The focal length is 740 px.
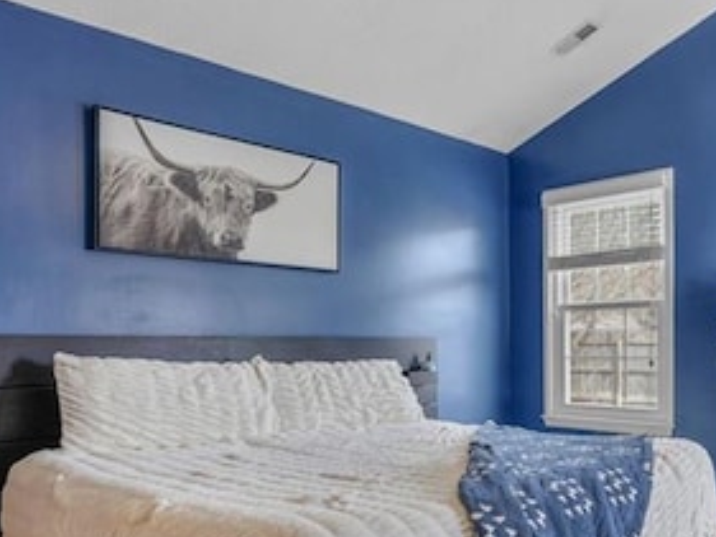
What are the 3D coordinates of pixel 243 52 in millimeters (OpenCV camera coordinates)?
(-523, -1057, 3936)

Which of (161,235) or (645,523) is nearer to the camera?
(645,523)

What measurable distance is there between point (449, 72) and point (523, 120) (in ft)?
2.81

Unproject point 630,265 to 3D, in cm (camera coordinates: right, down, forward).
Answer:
(175, -2, 450)

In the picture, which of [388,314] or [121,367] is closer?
[121,367]

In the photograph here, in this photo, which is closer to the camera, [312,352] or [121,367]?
[121,367]

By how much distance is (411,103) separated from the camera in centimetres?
456

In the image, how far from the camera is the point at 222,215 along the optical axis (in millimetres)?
3922

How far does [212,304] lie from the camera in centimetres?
390

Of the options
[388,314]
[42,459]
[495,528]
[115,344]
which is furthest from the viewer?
[388,314]

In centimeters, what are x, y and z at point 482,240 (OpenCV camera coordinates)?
(89, -19, 509)

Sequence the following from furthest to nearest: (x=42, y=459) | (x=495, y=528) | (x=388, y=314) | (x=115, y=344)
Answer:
(x=388, y=314), (x=115, y=344), (x=42, y=459), (x=495, y=528)

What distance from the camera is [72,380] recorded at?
315 cm

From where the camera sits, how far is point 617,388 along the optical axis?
14.8ft

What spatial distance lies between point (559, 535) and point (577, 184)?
10.7ft

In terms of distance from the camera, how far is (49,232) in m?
3.47

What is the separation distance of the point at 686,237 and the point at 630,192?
1.65ft

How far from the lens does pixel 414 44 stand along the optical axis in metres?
4.07

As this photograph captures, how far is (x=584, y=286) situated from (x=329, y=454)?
261 centimetres

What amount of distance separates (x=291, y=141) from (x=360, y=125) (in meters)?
0.50

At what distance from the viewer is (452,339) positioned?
4.86 m

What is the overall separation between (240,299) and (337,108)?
127 cm

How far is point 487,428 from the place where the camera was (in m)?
3.46
